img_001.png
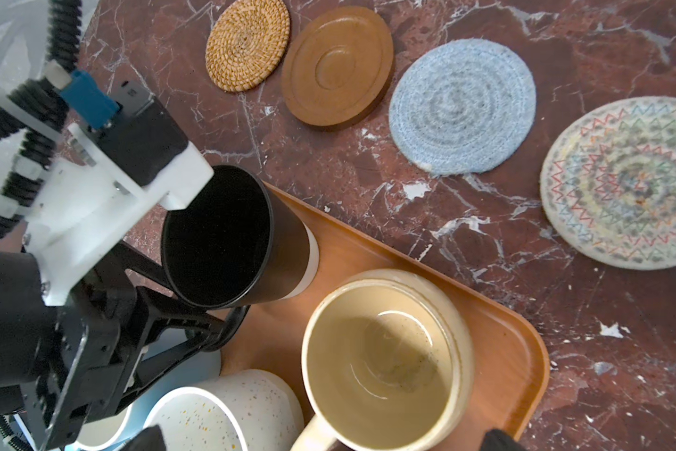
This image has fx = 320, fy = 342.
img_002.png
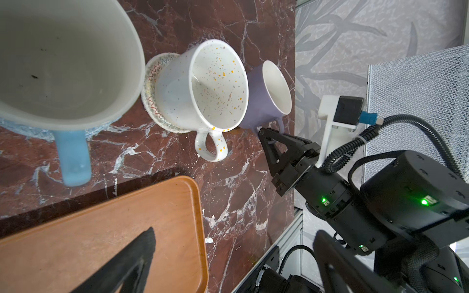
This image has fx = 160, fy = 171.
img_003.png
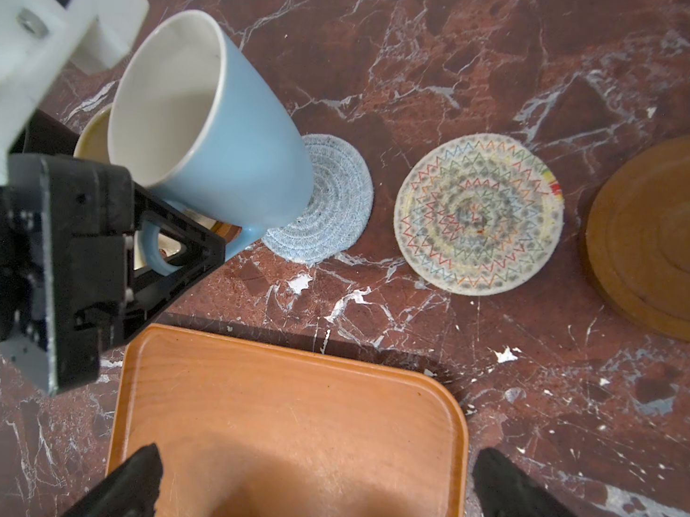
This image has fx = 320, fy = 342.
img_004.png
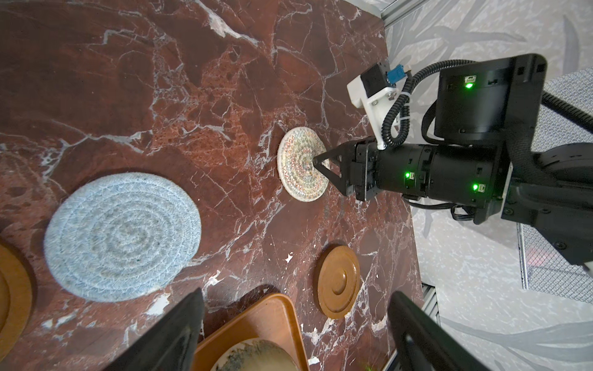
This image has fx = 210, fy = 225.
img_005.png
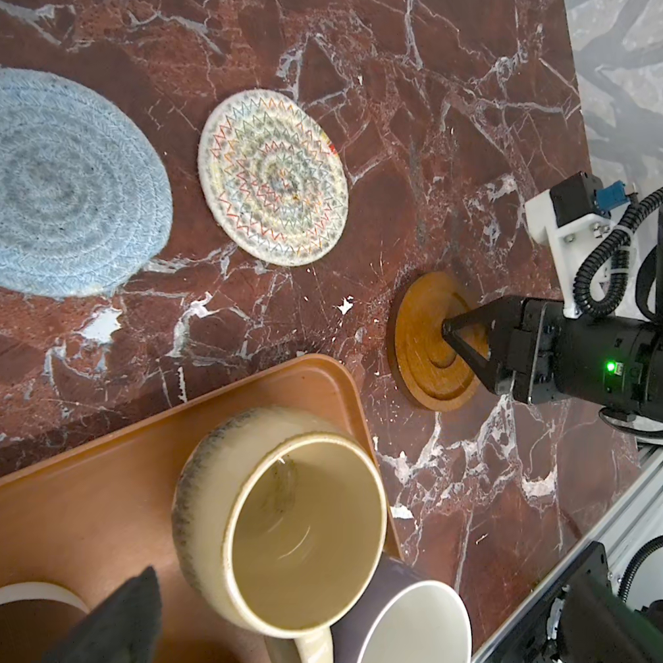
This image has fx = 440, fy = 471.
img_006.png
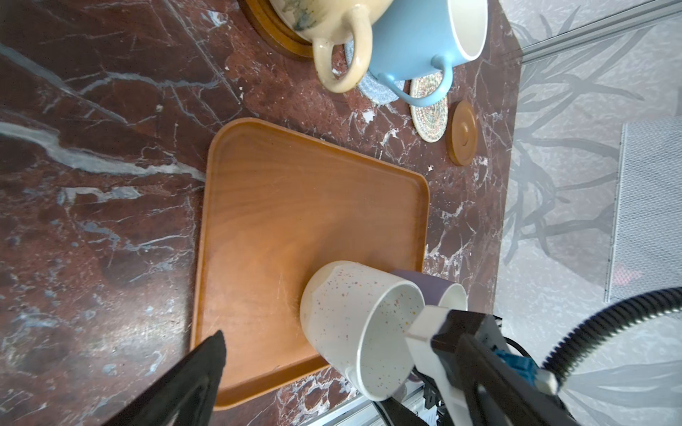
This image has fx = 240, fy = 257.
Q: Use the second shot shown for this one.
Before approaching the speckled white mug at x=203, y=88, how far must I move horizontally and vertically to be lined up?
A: Left 1.8 inches, up 1.8 inches.
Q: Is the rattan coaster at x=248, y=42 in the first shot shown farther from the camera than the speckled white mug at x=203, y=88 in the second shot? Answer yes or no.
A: Yes.
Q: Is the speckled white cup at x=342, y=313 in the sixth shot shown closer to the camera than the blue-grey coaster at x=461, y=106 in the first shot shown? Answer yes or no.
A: Yes.
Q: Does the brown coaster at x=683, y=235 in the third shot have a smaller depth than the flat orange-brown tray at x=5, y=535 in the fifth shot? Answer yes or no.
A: Yes.
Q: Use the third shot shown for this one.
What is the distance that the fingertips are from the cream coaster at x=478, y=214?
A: 7.6 inches.
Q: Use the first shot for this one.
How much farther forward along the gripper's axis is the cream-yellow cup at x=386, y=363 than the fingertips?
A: 5.0 inches.
